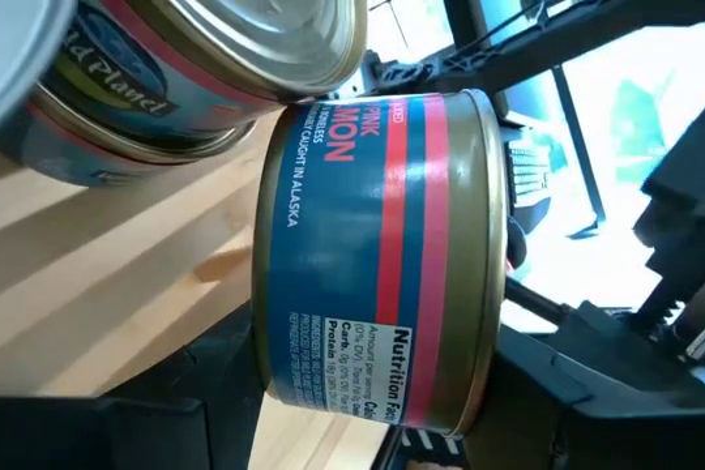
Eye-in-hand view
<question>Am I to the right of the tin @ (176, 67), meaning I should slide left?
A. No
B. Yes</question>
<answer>B. Yes</answer>
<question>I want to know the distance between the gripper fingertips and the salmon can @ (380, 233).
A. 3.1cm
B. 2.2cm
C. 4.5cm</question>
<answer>C. 4.5cm</answer>
